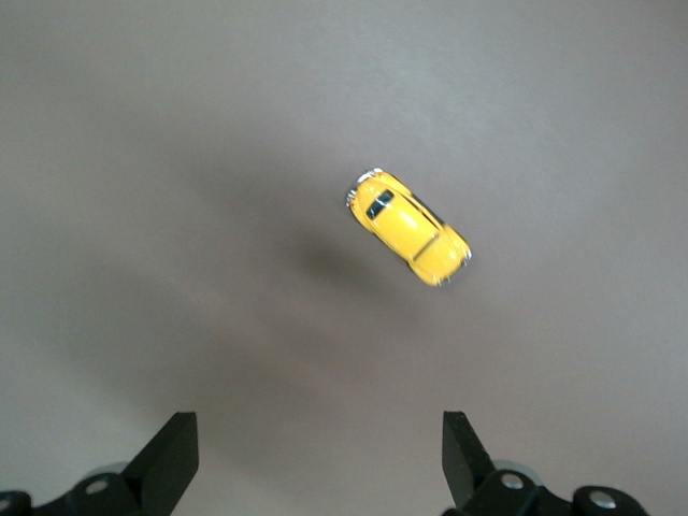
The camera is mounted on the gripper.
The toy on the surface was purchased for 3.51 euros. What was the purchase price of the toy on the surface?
The purchase price of the toy was 3.51 euros.
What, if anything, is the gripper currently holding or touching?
The gripper is not holding anything.
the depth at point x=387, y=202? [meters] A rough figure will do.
0.31 m
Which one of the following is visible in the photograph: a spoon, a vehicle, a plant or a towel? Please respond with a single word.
Vehicle
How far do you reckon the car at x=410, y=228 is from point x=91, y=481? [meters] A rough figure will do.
0.25 m
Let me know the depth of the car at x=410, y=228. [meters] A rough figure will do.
0.32 m
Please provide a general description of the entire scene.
A small yellow toy car with a rounded body rests at an angle on a plain grey surface. Two black gripper fingers extend into view from the lower corners, and soft shadows fall across the surface.
